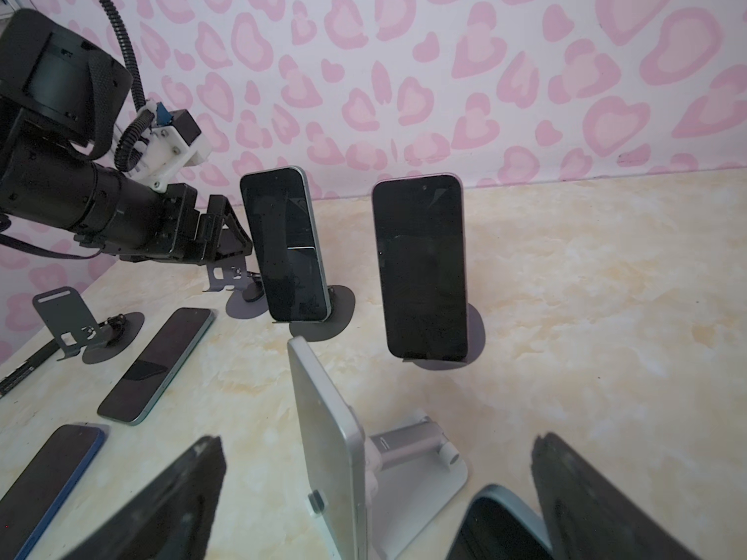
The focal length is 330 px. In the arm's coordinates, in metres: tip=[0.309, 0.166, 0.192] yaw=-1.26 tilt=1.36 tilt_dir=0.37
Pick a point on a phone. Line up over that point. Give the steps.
Phone: at (277, 202)
Where the gripper would land: below the picture
Error right in the picture: about -0.102 m
Error up in the picture: about 0.242 m
Picture right, in the arm's axes = (cos(yaw), sin(yaw)) = (cos(-1.26), sin(-1.26)) = (0.306, -0.952)
Picture up, in the arm's axes = (-sin(yaw), cos(yaw)) = (0.952, 0.306)
Move = error right * picture right + error up * picture up = -0.102 * (0.306, -0.952) + 0.242 * (0.952, 0.306) = (0.199, 0.171) m
New position = tip + move = (0.309, 0.166) + (0.199, 0.171) = (0.508, 0.337) m
Length of the move = sqrt(0.199^2 + 0.171^2) = 0.262 m
Lined up before moving (within 0.02 m)? 0.262 >= 0.02, so no
